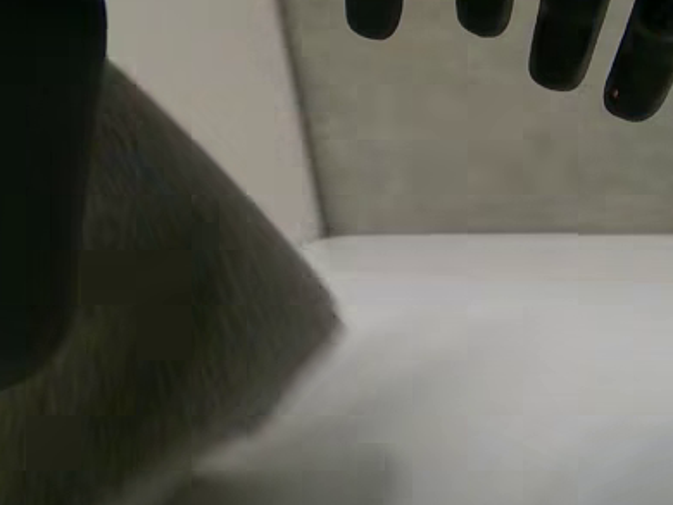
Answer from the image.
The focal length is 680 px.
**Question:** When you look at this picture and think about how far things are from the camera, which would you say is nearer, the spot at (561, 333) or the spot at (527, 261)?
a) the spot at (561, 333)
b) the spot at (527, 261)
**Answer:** a

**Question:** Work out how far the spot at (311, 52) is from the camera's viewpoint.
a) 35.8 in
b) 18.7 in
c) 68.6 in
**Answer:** a

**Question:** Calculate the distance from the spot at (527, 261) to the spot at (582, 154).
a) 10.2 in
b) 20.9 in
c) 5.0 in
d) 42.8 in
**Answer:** c

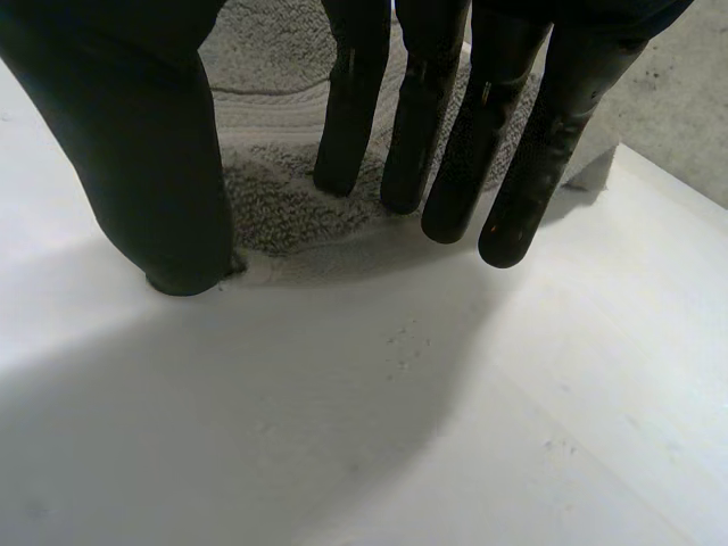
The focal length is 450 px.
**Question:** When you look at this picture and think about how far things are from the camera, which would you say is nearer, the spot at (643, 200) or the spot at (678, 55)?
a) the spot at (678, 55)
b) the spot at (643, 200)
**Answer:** b

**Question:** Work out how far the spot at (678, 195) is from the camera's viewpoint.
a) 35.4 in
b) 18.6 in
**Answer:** b

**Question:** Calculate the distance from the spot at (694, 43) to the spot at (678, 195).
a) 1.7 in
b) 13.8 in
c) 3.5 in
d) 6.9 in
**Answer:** d

